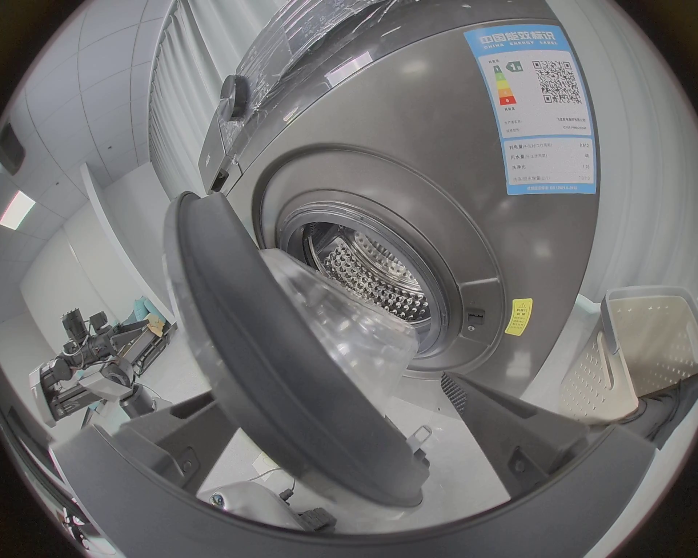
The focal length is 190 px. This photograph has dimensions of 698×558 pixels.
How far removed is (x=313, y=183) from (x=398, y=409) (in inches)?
25.68

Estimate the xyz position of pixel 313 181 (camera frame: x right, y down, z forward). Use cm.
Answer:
(-4.1, -11.0, 19.8)

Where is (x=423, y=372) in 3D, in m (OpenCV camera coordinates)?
(0.144, 0.182, 0.333)

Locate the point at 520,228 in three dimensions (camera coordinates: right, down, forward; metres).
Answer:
(0.124, -0.037, 0.106)

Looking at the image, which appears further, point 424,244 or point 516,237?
point 424,244

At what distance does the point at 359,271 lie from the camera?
0.632 meters

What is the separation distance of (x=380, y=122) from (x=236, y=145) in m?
0.211

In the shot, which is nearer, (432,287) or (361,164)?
(361,164)

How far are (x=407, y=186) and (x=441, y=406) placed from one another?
523mm

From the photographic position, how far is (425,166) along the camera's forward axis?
121 millimetres

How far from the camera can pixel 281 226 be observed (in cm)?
29.9

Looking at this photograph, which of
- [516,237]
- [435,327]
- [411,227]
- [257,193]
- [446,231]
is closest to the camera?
[516,237]

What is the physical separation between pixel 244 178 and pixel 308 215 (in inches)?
5.37

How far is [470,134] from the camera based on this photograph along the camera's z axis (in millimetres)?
89

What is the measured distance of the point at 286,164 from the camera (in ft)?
0.643

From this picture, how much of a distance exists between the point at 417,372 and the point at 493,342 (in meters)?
0.201

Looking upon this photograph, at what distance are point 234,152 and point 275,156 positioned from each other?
9.1 centimetres

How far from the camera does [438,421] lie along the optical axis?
442 mm

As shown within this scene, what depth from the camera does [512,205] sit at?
10.1 centimetres

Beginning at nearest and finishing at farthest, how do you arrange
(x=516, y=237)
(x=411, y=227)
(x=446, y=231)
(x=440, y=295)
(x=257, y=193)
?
(x=516, y=237), (x=446, y=231), (x=411, y=227), (x=440, y=295), (x=257, y=193)

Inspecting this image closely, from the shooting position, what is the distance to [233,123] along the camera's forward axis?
6.99 inches

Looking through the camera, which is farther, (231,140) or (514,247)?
(231,140)

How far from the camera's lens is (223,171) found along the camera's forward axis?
26.5 cm
